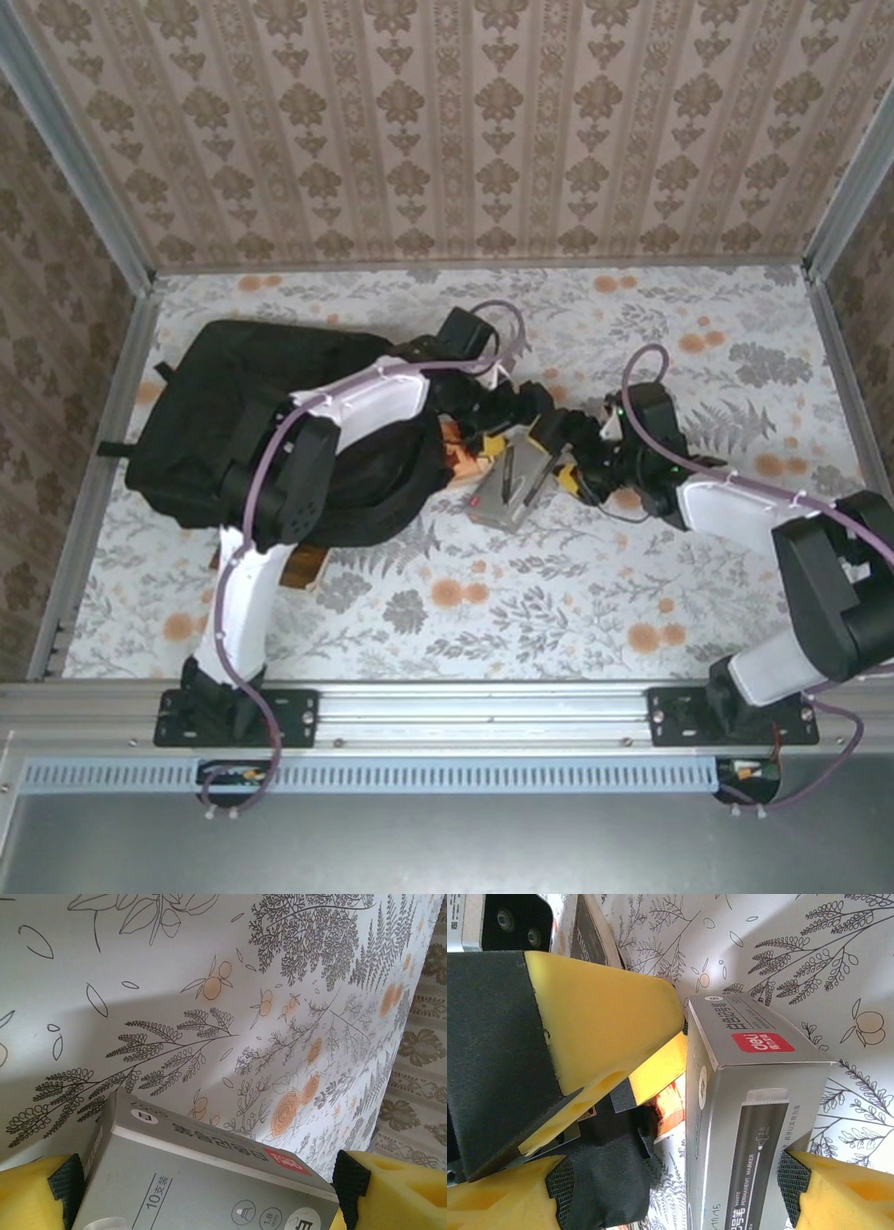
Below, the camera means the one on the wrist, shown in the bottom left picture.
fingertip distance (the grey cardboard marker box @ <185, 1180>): 8 millimeters
